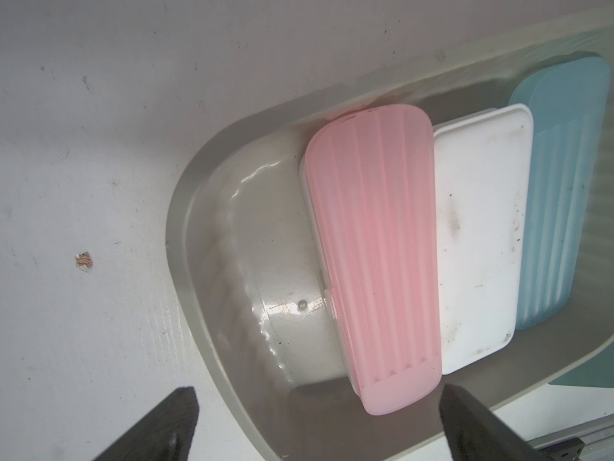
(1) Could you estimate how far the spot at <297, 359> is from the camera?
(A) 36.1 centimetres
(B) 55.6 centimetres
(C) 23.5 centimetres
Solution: (C)
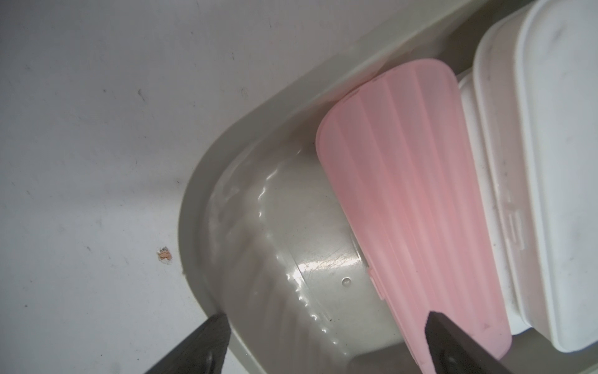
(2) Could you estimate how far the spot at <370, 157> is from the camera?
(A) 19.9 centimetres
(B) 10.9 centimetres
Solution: (B)
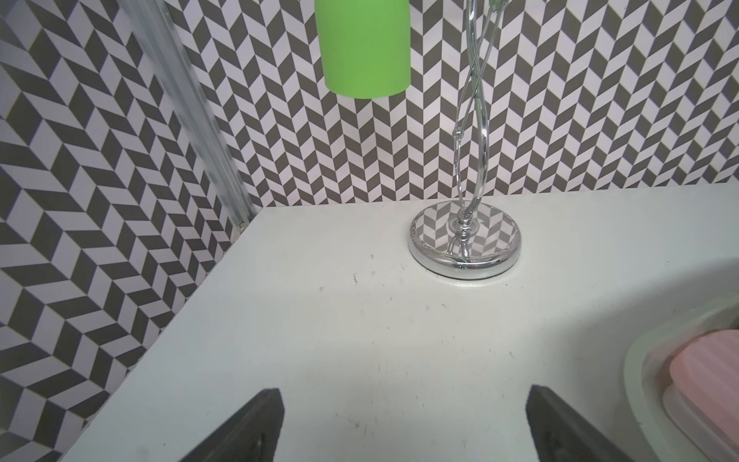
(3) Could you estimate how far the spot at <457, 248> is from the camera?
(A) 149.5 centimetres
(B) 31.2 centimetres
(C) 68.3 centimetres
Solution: (B)
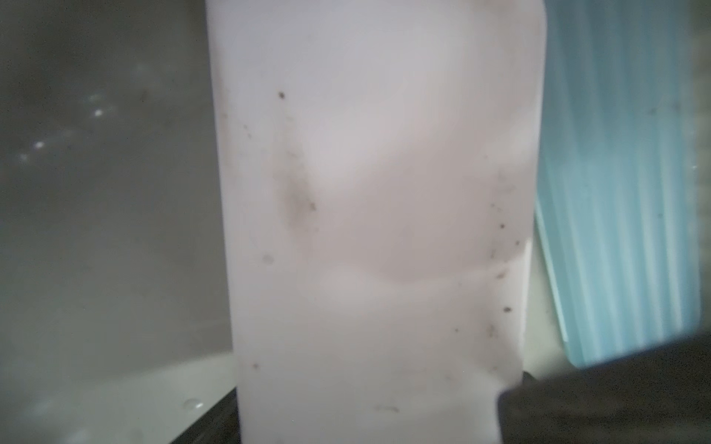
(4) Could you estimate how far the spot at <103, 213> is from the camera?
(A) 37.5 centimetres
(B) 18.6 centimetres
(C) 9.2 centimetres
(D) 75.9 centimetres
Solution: (C)
